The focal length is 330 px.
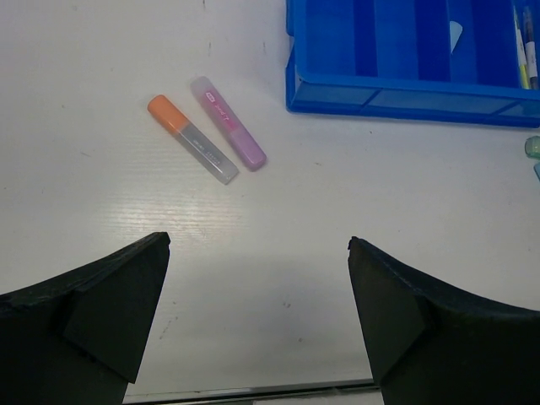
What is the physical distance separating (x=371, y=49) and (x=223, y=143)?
20.5 cm

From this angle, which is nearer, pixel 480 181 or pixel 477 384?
pixel 477 384

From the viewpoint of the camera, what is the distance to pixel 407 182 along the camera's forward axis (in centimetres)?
39.3

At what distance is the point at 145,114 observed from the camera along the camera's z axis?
0.361m

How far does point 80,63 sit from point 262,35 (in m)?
0.206

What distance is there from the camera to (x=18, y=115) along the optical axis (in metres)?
0.343

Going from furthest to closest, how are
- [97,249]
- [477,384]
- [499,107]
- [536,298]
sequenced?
1. [536,298]
2. [499,107]
3. [97,249]
4. [477,384]

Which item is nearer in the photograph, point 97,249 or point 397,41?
point 97,249

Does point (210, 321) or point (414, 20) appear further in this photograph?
point (414, 20)

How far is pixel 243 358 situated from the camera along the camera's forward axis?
1.134ft

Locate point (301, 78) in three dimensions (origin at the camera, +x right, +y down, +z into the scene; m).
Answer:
(0.029, -0.117, 0.303)

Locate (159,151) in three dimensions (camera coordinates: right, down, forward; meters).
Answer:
(-0.120, -0.059, 0.358)

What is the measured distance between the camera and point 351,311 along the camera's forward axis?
36.6 centimetres

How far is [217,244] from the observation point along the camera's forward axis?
0.355 m

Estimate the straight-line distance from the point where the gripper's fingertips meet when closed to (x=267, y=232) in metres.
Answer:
0.215

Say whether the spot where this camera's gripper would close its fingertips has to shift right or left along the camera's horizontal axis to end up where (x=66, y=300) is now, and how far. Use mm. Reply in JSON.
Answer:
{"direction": "left", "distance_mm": 42}

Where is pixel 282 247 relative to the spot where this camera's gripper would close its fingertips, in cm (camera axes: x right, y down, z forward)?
(2.0, 2.9, 21.5)

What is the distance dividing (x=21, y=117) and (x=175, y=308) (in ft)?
0.843

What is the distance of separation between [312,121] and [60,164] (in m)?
0.278

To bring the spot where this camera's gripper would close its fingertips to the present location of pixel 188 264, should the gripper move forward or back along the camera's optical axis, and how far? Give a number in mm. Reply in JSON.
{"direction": "forward", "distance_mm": 200}

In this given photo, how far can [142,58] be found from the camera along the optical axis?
0.368 m

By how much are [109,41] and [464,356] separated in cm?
42.8

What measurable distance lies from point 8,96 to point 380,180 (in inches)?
16.33

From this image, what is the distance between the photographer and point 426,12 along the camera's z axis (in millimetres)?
398

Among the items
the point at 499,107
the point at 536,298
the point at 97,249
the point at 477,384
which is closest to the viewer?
the point at 477,384

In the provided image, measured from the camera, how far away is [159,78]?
0.368m

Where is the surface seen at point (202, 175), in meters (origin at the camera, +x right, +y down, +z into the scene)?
(-0.073, -0.032, 0.361)
